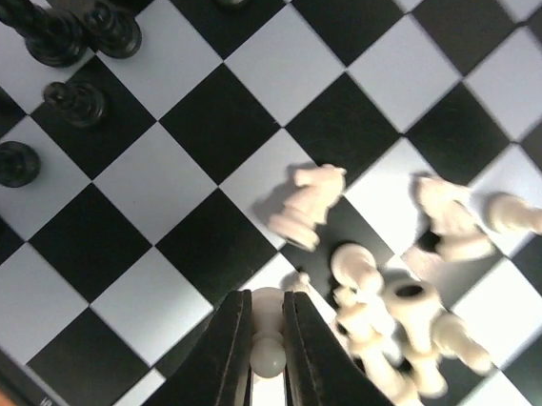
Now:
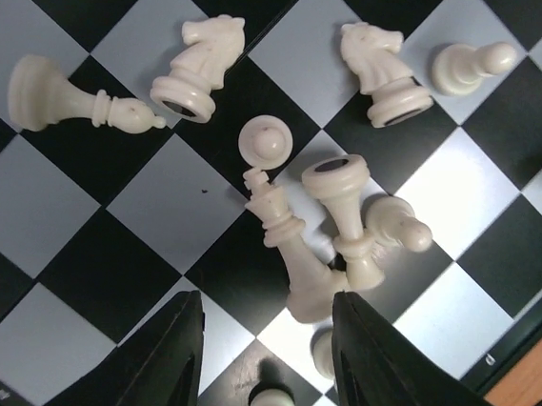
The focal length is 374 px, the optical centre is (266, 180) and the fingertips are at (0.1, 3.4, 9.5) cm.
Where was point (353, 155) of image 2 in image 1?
[426, 283]
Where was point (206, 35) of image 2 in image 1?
[314, 182]
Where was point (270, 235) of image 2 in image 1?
[355, 347]
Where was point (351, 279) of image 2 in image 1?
[418, 384]
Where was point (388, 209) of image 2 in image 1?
[450, 326]
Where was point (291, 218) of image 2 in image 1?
[374, 335]
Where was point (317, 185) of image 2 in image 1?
[399, 310]
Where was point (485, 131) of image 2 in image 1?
[529, 262]
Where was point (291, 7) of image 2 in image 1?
[379, 158]
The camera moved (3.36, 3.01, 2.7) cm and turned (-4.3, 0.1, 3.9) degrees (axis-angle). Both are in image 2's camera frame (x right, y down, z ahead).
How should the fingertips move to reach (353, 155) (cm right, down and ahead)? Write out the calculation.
Same point in image 1: (426, 283)
Lens distortion: small
Without the rotation = (426, 283) rotated by (4.3, -0.1, -3.9) degrees = (428, 242)
Disparity in y = 242 - 155 = 87 px
Pixels from centre = 242 - 180 = 62 px
Depth = (focal length * move down - pixels from centre * move ahead) / disparity = (374 * 3.01 - 62 * 2.7) / 87 = (1125.74 - 167.4) / 87 = 958.34 / 87 = 11.0 cm
Right of the camera = (x - centre x) * depth / focal length = (353 - 266) * 11.0 / 374 = 2.6 cm
Down from the camera = (y - centre y) * depth / focal length = (155 - 180) * 11.0 / 374 = -0.7 cm
From the fingertips = (right, down, depth) - fingertips = (2.6, -0.7, 11.0) - (0.1, 3.4, 9.5) = (2.5, -4.1, 1.5) cm
If I closed now, would that point be between the fingertips? no
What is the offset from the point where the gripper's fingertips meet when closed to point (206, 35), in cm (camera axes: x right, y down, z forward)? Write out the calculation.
Same point in image 1: (314, 182)
Lens distortion: small
Without the rotation = (314, 182) rotated by (4.3, -0.1, -3.9) degrees = (313, 151)
Disparity in y = 151 - 35 = 116 px
Pixels from centre = 151 - 180 = -29 px
Depth = (focal length * move down - pixels from centre * move ahead) / disparity = (374 * 3.01 - (-29) * 2.7) / 116 = (1125.74 - (-78.3)) / 116 = 1204.04 / 116 = 10.4 cm
Right of the camera = (x - centre x) * depth / focal length = (206 - 266) * 10.4 / 374 = -1.7 cm
Down from the camera = (y - centre y) * depth / focal length = (35 - 180) * 10.4 / 374 = -4.0 cm
From the fingertips = (right, down, depth) - fingertips = (-1.7, -4.0, 10.4) - (0.1, 3.4, 9.5) = (-1.8, -7.4, 0.9) cm
If I closed now, would that point be between the fingertips? no
